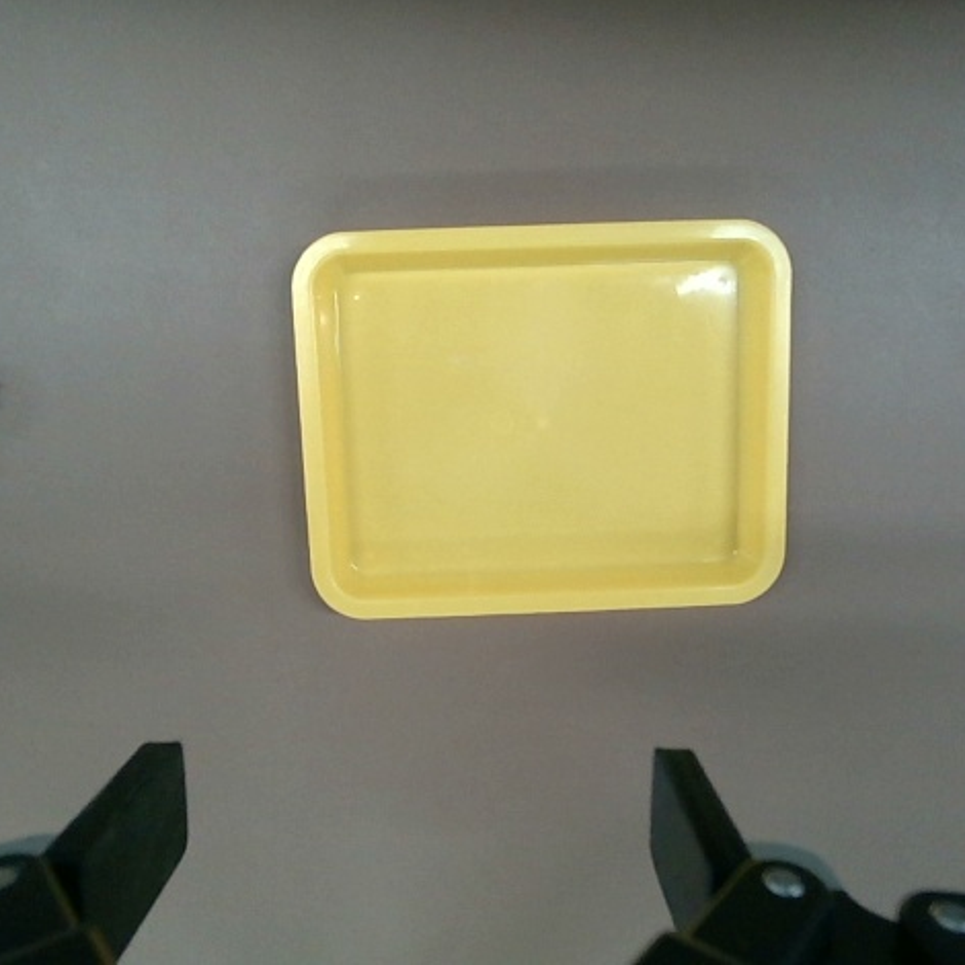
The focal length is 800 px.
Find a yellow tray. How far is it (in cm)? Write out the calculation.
Position in the image: (545, 409)
Edges: (302, 427), (786, 410)
Apparent size = √((786 − 302)² + (427 − 410)²) = 484 px
True size ≈ 33.2 cm
Distance from the camera = focal length × true size / apparent size = 800 × 33.2 / 484 = 54.9 cm
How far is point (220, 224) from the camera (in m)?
0.548
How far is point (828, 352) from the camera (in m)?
0.563
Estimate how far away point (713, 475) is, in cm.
57.5
